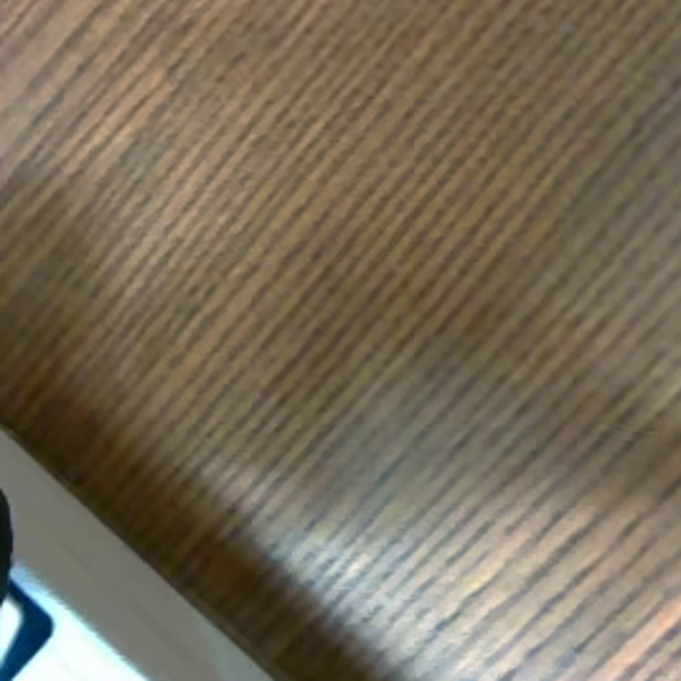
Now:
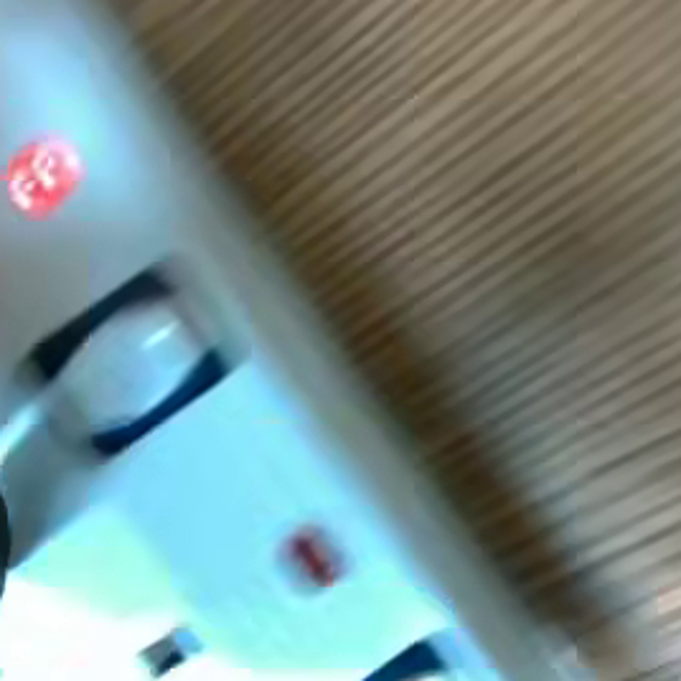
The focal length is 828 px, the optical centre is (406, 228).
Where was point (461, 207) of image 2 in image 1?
[251, 415]
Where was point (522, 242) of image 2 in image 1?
[312, 435]
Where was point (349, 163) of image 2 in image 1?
[141, 401]
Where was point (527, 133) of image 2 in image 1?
[292, 338]
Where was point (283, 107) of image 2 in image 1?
[73, 361]
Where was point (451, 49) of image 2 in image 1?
[208, 279]
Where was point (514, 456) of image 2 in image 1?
[356, 634]
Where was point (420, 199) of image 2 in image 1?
[214, 416]
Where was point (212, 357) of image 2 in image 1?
[31, 622]
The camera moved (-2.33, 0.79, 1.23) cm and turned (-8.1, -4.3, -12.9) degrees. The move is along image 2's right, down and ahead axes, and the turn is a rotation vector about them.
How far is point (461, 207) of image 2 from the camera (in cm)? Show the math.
Same point in image 1: (251, 415)
Lens distortion: small
Without the rotation = (251, 415) rotated by (8.1, 4.3, 12.9) degrees = (293, 263)
Parallax in x = 293 - 461 = -168 px
Pixels from centre = 293 - 406 = -113 px
Depth = (focal length · move right - pixels from centre · move ahead) / parallax = (828 · (-2.33) - (-113) · 1.23) / (-168) = (-1929.24 - (-138.99)) / (-168) = -1790.25 / (-168) = 10.7 cm
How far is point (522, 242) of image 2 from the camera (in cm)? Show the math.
Same point in image 1: (312, 435)
Lens distortion: small
Without the rotation = (312, 435) rotated by (8.1, 4.3, 12.9) degrees = (346, 296)
Parallax in x = 346 - 522 = -176 px
Pixels from centre = 346 - 406 = -60 px
Depth = (focal length · move right - pixels from centre · move ahead) / parallax = (828 · (-2.33) - (-60) · 1.23) / (-176) = (-1929.24 - (-73.8)) / (-176) = -1855.44 / (-176) = 10.5 cm
